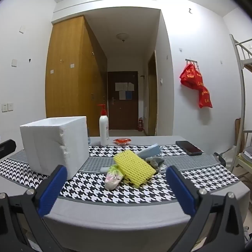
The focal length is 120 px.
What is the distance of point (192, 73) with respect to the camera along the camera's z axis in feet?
4.040

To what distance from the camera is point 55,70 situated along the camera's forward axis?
143.3 cm

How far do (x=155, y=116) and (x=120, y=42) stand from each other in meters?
2.163

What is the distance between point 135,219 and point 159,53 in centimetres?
230.9

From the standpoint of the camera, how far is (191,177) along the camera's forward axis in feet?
0.976

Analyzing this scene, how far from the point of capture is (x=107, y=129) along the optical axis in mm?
573

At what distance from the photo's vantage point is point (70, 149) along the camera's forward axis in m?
0.298

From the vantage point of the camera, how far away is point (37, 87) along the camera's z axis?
50.41 inches

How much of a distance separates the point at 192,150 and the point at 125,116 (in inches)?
145.79

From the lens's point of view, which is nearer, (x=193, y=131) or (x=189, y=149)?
(x=189, y=149)

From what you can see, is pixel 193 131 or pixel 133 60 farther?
pixel 133 60

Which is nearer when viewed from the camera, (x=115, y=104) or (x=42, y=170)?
(x=42, y=170)

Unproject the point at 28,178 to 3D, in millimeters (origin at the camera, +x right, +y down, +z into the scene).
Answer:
(-301, 163, 249)

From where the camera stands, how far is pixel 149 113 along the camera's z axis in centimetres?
300.8

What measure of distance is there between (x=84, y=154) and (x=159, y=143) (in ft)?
1.255

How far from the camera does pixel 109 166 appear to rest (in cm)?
37.9

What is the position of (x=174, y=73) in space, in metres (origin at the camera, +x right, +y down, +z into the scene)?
(0.643, -0.683, 1.350)
